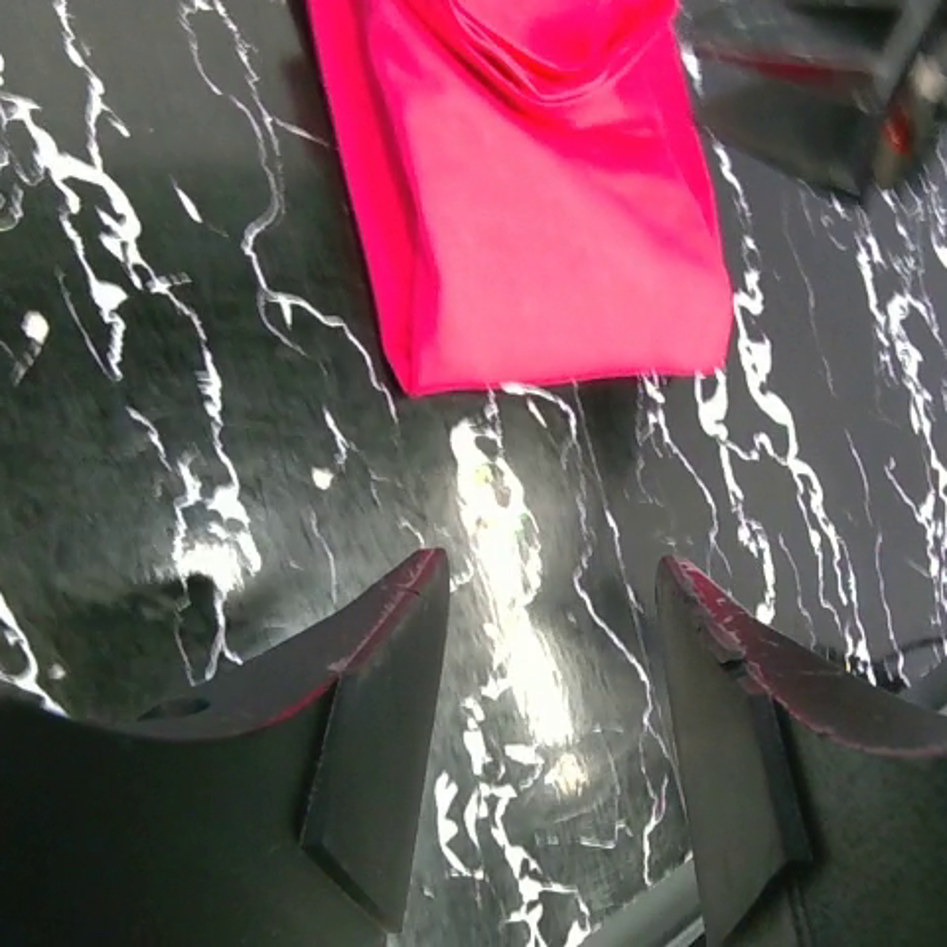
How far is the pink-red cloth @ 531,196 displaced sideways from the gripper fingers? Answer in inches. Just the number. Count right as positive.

-0.4

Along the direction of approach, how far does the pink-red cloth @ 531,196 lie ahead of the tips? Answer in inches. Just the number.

6.7

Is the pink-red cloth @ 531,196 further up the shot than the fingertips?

yes

